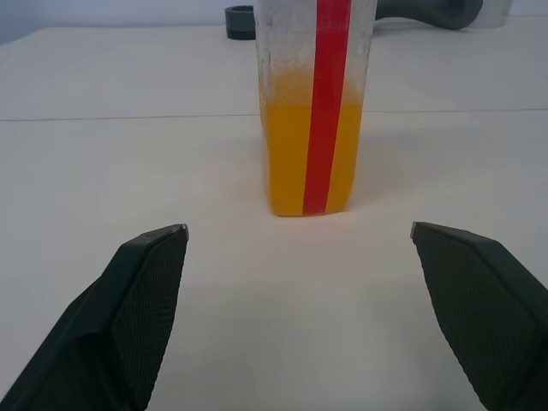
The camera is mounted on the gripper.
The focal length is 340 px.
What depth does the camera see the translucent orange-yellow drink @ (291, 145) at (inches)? Roughly 6.1 inches
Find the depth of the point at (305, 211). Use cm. Roughly 17.7 centimeters
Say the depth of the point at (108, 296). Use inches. Roughly 2.5 inches
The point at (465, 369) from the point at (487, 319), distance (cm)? Roughly 1.4 centimeters
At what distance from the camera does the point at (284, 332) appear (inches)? Roughly 4.7 inches
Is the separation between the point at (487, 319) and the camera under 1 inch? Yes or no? No
